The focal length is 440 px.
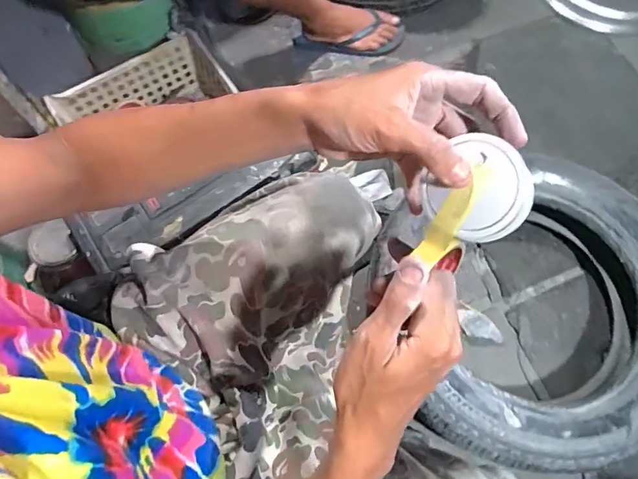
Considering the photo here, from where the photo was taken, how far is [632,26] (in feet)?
3.753

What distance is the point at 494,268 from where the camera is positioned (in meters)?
0.890

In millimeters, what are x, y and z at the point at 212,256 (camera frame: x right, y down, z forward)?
(-114, 18, 474)

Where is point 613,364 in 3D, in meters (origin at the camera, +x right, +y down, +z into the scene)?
(0.498, 0.211, 0.749)

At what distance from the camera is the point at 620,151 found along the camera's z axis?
1051 mm

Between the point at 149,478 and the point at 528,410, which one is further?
the point at 528,410

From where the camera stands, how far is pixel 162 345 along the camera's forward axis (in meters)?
0.487

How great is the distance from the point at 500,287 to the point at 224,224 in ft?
2.022

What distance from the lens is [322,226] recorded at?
461mm

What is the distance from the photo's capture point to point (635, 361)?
28.07 inches

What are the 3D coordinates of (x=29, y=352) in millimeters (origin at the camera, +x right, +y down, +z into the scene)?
(-170, 66, 261)

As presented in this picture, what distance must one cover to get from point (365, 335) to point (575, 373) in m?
0.726

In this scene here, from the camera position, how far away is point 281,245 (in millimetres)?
458

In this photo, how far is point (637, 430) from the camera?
65.6 centimetres

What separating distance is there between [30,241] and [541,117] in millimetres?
1217

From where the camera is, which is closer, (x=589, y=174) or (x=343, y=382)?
(x=343, y=382)

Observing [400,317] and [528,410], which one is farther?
[528,410]

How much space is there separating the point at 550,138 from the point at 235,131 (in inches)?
42.07

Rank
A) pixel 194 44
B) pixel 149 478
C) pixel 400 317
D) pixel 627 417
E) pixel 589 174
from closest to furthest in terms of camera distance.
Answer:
pixel 400 317 < pixel 149 478 < pixel 627 417 < pixel 589 174 < pixel 194 44

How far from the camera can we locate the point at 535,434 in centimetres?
65.0

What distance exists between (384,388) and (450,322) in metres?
0.065

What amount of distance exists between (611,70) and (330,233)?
103.3 cm

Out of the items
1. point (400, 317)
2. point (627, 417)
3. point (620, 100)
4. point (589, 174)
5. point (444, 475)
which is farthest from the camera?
point (620, 100)
